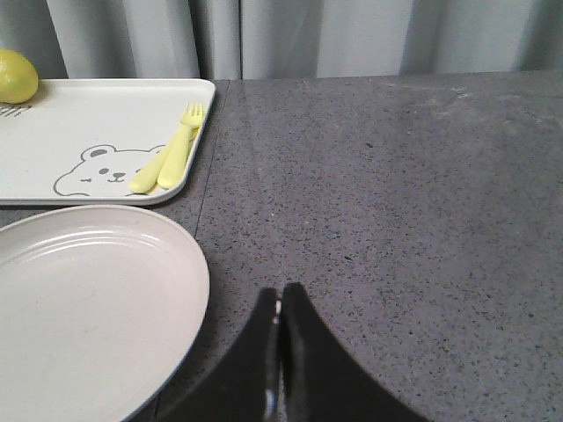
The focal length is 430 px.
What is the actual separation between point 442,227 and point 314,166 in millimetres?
139

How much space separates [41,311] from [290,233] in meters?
0.19

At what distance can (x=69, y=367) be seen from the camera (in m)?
0.27

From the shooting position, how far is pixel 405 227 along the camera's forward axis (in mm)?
363

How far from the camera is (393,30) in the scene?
0.59m

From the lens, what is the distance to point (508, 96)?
559 mm

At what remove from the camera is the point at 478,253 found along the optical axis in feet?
1.10

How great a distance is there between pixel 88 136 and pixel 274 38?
0.927 feet

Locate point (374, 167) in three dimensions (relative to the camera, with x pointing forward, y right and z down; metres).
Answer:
(0.437, 0.096, -0.034)

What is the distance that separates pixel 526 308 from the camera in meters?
0.29

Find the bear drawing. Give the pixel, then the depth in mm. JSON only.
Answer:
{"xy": [101, 170], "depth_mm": 439}

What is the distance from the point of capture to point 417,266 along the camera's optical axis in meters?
0.33

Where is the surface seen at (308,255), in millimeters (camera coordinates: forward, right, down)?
(340, 23, 43)

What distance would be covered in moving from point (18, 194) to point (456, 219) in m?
0.40

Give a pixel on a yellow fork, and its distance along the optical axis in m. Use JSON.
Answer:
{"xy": [177, 154], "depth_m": 0.441}

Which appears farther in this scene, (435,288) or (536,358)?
(435,288)

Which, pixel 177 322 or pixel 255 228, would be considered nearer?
pixel 177 322

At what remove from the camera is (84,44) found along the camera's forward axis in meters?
0.61

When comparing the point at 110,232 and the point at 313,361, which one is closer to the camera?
the point at 313,361
